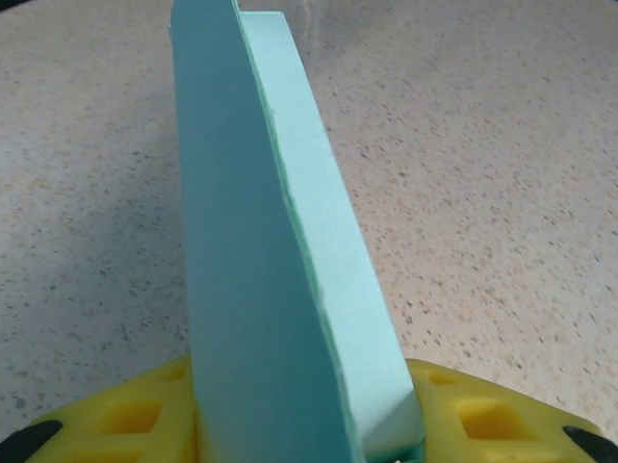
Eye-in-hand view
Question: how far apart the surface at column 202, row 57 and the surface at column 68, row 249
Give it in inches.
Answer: Close to 7.7 in.

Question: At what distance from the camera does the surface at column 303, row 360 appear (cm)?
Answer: Close to 6.1 cm.

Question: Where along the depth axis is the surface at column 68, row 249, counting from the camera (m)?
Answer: Its depth is about 0.243 m.

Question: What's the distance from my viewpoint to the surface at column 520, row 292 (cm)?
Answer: Close to 24.0 cm.

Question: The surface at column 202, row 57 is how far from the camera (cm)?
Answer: I'd say 9.8 cm.

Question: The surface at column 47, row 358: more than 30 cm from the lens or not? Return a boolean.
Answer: false

